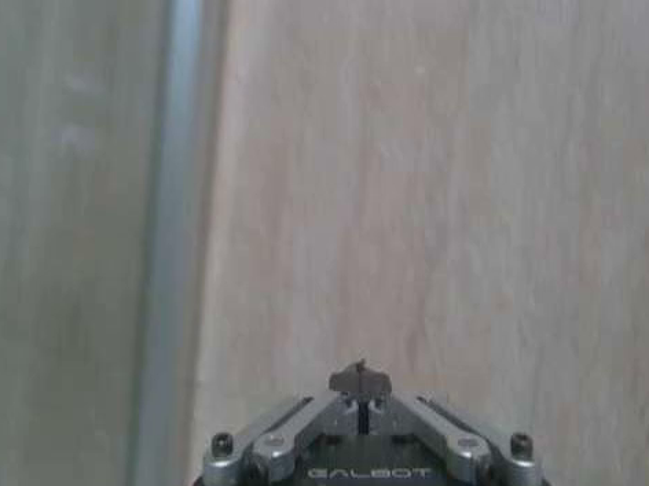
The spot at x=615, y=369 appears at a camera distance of 30.4 cm.
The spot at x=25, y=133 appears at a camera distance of 30.3 cm.
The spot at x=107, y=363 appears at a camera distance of 31.2 cm.
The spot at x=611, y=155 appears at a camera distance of 30.2 cm.
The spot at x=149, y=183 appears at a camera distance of 32.9 cm.
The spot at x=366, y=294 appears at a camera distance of 33.4 cm.
